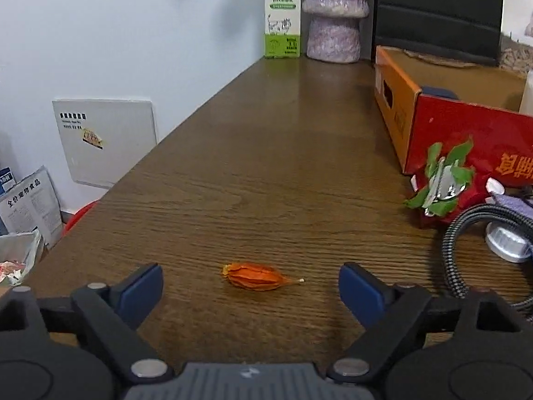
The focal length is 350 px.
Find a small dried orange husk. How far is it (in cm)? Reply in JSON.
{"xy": [257, 276], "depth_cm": 17.6}
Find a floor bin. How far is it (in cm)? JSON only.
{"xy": [5, 256], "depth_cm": 84.2}
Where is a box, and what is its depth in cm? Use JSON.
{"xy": [499, 136], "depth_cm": 23.1}
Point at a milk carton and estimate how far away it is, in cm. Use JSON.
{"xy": [282, 4], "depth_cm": 63.2}
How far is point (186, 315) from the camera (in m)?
0.17
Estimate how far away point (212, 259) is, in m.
0.20
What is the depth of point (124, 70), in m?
0.93
